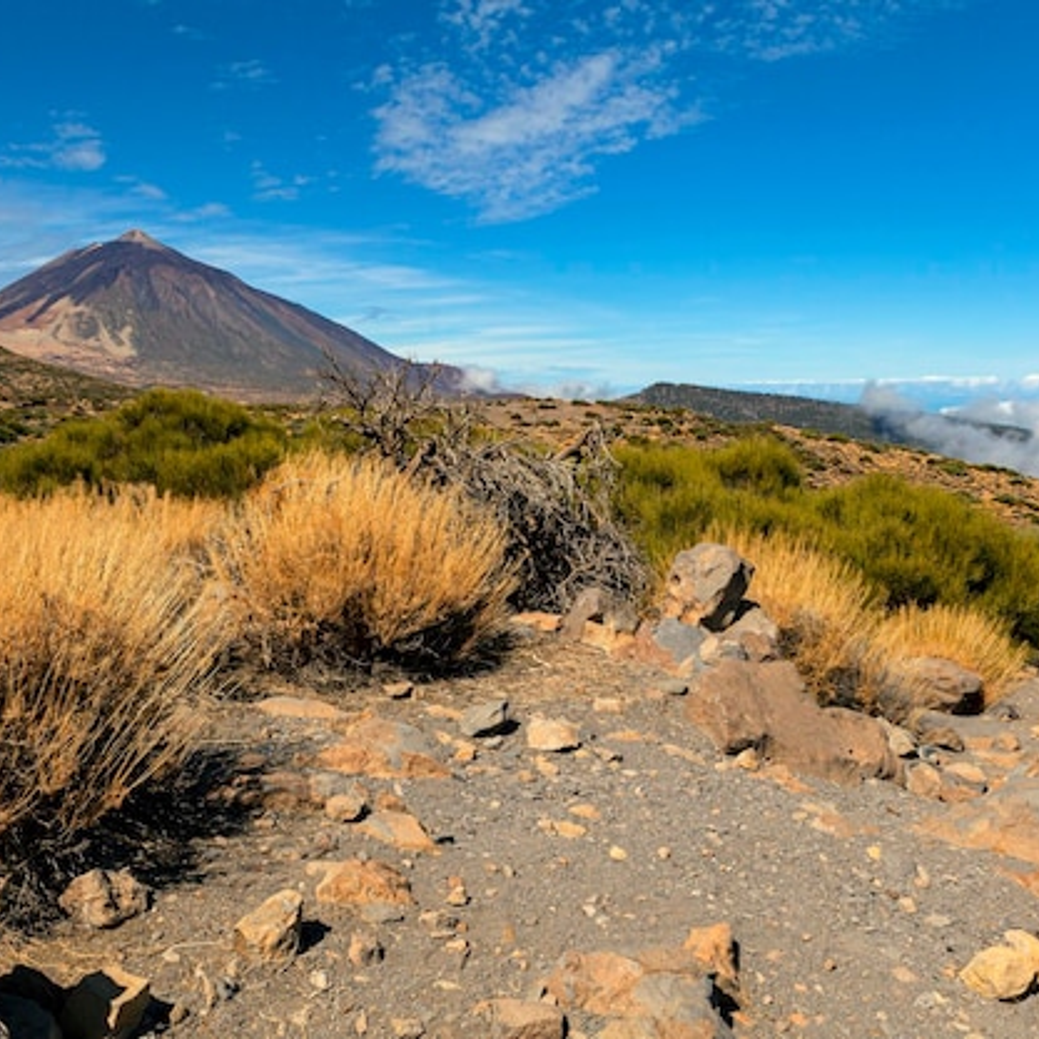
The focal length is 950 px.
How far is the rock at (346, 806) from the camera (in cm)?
364.6
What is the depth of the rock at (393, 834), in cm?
356.8
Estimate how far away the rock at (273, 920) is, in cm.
270.3
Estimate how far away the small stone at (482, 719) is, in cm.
477.3
